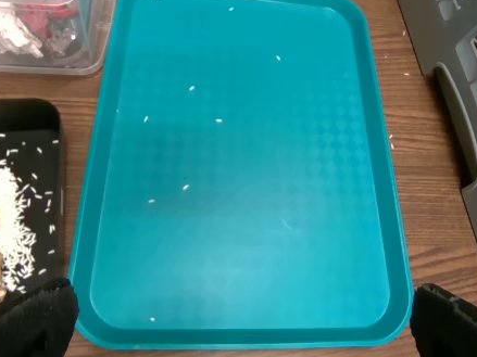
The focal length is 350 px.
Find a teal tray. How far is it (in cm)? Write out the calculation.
Location: (248, 259)
Edges: (88, 162), (390, 162)
Span in the image = 390 - 88 = 302 px
Actual span ≈ 30.1 cm
Depth = focal length × actual span / span in the image = 350 × 30.1 / 302 = 34.9 cm
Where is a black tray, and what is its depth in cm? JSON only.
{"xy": [25, 118], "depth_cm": 32.6}
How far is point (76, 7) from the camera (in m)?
0.289
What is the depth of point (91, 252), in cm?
30.4
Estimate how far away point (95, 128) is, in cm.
33.5
